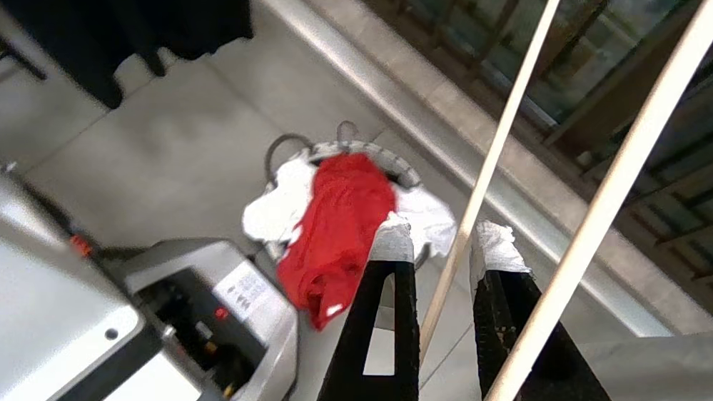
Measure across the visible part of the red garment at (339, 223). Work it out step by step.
Real size ~ 38.0 cm
Edges: (301, 308), (369, 159)
Size in pixels = sqrt((369 - 301)**2 + (308 - 159)**2) = 164 px
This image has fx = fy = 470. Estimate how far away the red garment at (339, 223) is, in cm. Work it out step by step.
Depth = focal length * real size / size in pixels = 470 * 38.0 / 164 = 108.9 cm
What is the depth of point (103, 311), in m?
0.393
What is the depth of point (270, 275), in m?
1.241
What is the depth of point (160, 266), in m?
1.100
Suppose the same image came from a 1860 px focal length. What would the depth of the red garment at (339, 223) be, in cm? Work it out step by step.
Depth = focal length * real size / size in pixels = 1860 * 38.0 / 164 = 431.0 cm
